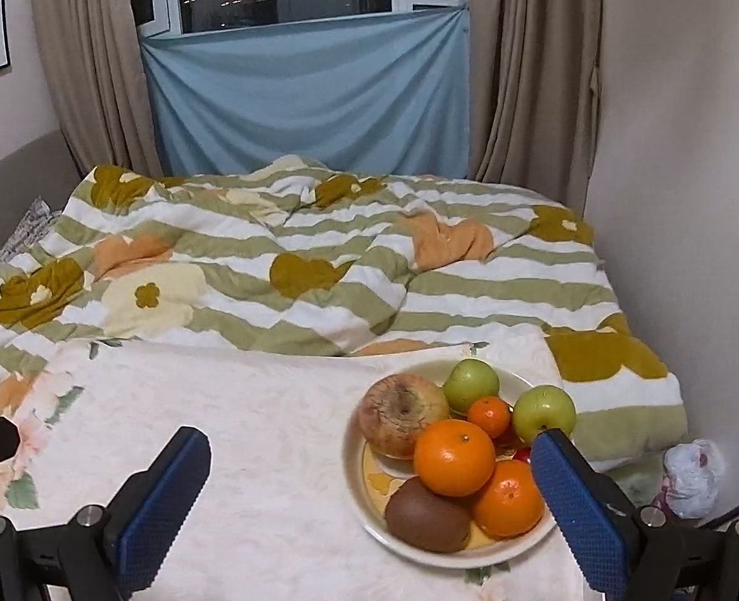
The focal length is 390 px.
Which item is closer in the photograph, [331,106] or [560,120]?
[560,120]

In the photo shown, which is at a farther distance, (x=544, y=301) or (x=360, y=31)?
(x=360, y=31)

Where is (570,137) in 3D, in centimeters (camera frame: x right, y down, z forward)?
(71.4, -59.3, 117.4)

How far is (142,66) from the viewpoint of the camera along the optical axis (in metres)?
1.13

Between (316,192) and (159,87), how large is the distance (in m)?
0.95

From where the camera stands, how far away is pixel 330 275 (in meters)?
0.81

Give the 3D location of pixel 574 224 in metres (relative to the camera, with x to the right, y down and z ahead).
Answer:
(0.591, -0.227, 1.004)

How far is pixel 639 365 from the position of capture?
0.48 metres

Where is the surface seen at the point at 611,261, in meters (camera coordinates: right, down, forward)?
(0.745, -0.132, 1.033)

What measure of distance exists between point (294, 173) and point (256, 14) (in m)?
0.72

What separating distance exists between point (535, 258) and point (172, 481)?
0.92m

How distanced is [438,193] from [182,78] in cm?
116.0

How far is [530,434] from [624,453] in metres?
0.31

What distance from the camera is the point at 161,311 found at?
2.526 feet

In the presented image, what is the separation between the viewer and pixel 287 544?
0.26 meters

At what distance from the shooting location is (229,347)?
0.67m

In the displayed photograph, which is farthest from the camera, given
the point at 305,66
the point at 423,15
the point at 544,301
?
the point at 305,66

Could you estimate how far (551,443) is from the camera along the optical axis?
95mm

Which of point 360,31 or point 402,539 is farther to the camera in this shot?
point 360,31

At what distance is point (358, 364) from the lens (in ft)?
1.39

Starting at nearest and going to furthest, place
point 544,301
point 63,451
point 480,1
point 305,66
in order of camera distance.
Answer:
point 63,451 → point 544,301 → point 480,1 → point 305,66

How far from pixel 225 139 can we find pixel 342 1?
2.447ft

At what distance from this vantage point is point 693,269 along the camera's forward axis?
63.0cm
